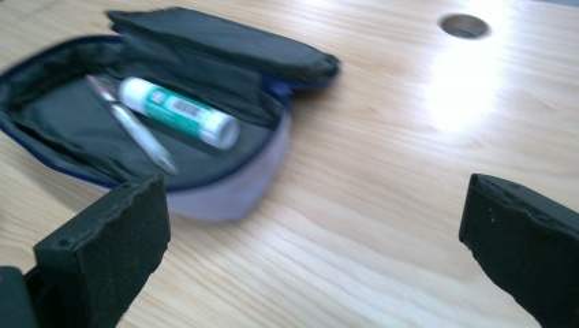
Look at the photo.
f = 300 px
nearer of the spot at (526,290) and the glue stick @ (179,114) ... The spot at (526,290)
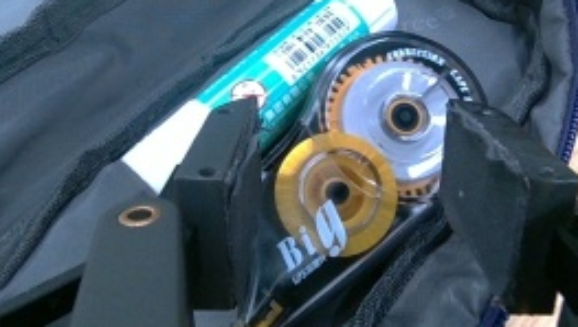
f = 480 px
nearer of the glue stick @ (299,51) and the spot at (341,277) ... The spot at (341,277)
